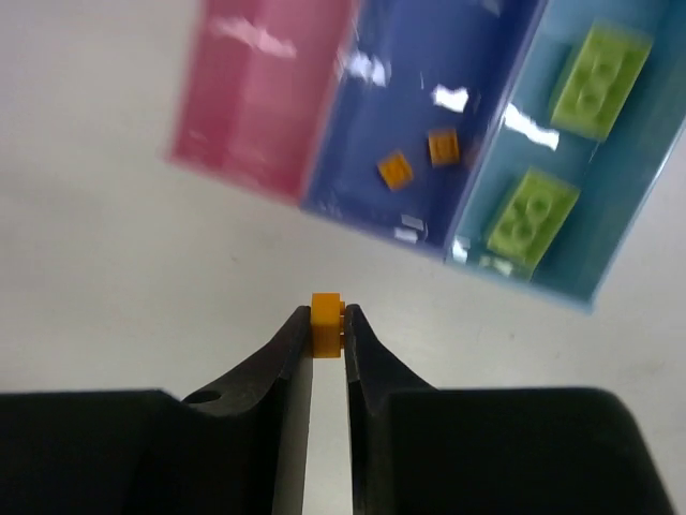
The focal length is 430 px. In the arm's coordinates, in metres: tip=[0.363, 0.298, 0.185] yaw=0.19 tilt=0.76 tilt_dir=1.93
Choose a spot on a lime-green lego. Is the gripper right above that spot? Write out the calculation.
Lime-green lego: at (596, 81)
Going straight down, the gripper lands at: (330, 315)
Error right in the image: about 0.125 m
Error up in the image: about 0.103 m
Image right, in the arm's axes = (cos(yaw), sin(yaw)) = (cos(0.19), sin(0.19)) = (0.982, 0.189)
Image up, in the arm's axes = (-sin(yaw), cos(yaw)) = (-0.189, 0.982)
Move = error right * image right + error up * image up = 0.125 * (0.982, 0.189) + 0.103 * (-0.189, 0.982) = (0.103, 0.125) m
New position = tip + move = (0.363, 0.298) + (0.103, 0.125) = (0.466, 0.423) m
Length of the move = sqrt(0.103^2 + 0.125^2) = 0.162 m
Lined up (within 0.02 m)? 0.162 >= 0.02, so no
